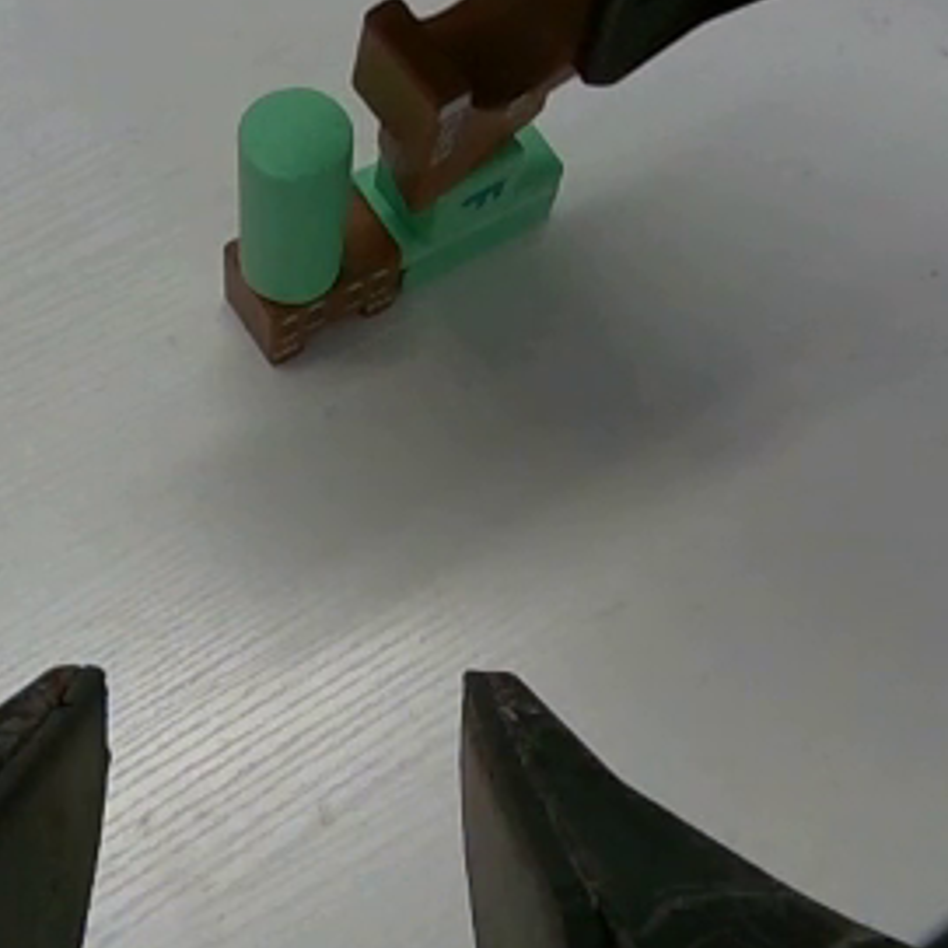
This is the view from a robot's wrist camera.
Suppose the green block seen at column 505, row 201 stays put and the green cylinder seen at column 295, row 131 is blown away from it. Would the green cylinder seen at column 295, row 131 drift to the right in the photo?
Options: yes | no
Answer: no
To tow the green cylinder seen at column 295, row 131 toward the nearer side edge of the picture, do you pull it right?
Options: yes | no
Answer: no
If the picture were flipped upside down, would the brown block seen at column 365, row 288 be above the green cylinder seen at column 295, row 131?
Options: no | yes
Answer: yes
